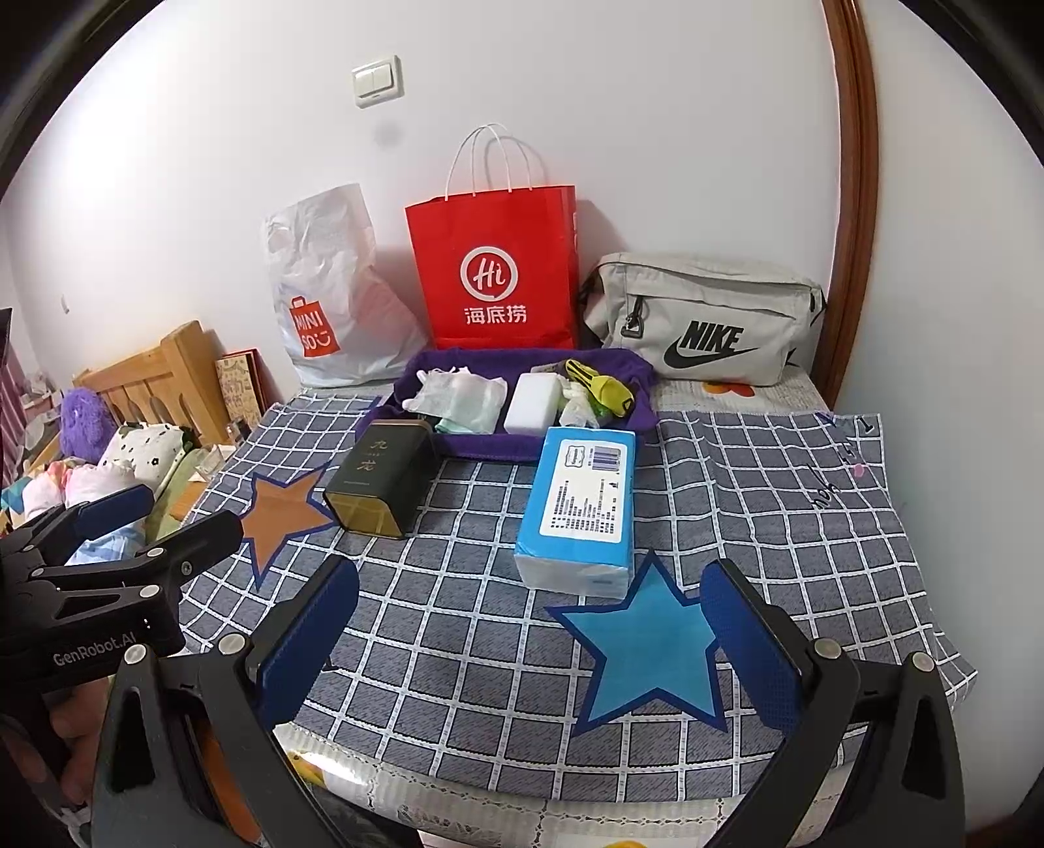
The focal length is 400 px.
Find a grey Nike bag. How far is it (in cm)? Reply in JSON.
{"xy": [693, 316], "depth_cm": 51.1}
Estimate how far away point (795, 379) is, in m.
0.57
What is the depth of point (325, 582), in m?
0.09
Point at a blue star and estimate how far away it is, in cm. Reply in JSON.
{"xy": [654, 643], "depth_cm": 27.8}
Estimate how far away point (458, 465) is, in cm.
46.5
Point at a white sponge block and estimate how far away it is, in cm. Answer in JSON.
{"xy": [538, 393], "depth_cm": 47.7}
